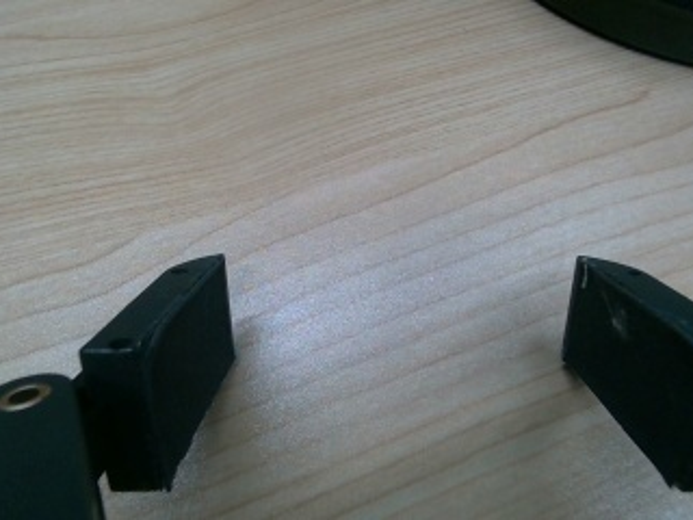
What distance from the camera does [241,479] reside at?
92mm

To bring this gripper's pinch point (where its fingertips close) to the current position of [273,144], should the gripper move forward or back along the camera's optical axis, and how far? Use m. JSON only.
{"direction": "forward", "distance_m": 0.020}

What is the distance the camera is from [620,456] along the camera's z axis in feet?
0.31

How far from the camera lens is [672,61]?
15.0 cm

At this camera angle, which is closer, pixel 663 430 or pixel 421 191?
pixel 663 430

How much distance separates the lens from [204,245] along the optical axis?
0.12 metres

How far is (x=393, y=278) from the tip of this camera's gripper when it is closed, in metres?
0.003

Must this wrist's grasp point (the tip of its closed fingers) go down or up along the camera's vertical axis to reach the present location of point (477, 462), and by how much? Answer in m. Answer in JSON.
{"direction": "down", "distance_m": 0.033}

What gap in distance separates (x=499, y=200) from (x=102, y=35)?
0.452 ft

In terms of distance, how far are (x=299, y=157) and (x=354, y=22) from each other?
0.200 feet

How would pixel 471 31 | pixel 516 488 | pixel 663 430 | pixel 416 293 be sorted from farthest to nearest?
1. pixel 471 31
2. pixel 416 293
3. pixel 516 488
4. pixel 663 430

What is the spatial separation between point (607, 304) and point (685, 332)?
16 mm

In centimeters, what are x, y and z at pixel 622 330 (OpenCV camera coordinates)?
(4.5, 1.1, 7.5)

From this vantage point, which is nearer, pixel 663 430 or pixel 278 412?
pixel 663 430

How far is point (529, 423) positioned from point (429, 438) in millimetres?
21

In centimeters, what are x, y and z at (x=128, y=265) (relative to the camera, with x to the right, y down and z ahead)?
(-5.3, 0.1, 11.5)

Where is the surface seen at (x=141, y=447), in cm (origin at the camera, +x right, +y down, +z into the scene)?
(-2.8, 2.6, 6.4)

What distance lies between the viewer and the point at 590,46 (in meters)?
0.15

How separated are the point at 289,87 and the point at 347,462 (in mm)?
107

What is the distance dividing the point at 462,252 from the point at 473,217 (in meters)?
0.01

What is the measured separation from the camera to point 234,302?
0.11 meters

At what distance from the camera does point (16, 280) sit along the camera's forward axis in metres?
0.11

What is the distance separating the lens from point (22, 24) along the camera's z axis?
15.8 cm

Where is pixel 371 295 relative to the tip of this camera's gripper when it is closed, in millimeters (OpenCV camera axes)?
(-5, 1, -2)

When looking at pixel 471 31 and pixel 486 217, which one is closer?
pixel 486 217

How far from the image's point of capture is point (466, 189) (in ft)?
0.41

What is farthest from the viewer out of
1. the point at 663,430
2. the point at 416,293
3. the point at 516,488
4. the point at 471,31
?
the point at 471,31
